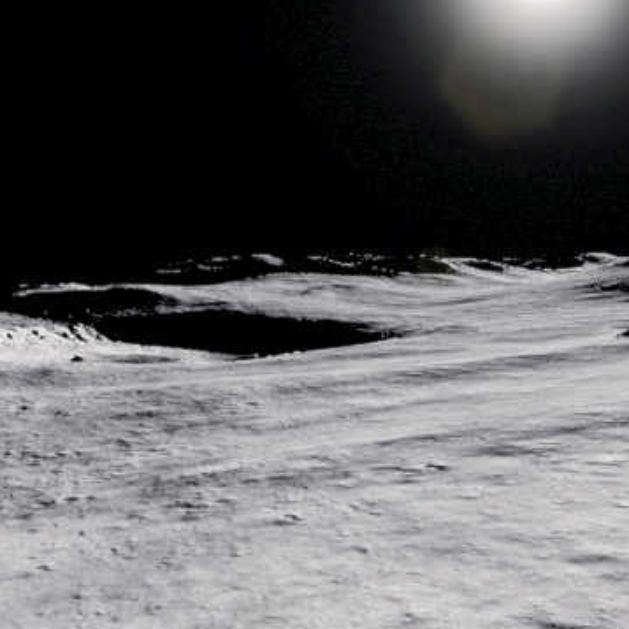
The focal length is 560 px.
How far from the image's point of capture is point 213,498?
833 inches

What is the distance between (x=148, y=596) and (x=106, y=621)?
105cm

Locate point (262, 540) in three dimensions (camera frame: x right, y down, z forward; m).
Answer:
(-1.29, 6.13, 15.15)

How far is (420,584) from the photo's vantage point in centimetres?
1058

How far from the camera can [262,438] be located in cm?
3355

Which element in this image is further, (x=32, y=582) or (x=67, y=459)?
(x=67, y=459)

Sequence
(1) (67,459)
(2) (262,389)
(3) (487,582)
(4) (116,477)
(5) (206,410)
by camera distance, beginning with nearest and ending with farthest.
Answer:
(3) (487,582)
(4) (116,477)
(1) (67,459)
(5) (206,410)
(2) (262,389)

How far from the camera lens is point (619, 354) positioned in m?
52.0

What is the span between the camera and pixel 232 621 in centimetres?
1071

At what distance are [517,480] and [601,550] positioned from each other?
576 centimetres

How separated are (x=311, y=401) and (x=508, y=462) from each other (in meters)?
28.5

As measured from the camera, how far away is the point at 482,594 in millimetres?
9643

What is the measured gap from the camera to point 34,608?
13627mm

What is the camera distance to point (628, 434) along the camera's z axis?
62.7 ft

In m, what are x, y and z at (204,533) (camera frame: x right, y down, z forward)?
(-3.09, 6.52, 16.91)

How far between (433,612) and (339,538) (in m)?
4.92

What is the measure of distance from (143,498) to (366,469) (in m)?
9.18

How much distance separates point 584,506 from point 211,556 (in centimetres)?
959

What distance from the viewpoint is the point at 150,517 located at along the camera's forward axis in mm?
20115

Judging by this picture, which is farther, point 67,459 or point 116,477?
point 67,459

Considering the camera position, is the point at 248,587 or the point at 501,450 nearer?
the point at 248,587

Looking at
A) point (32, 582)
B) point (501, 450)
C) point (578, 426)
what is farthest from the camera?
point (578, 426)

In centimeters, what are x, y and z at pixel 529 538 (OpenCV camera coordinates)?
(483, 507, 1169)
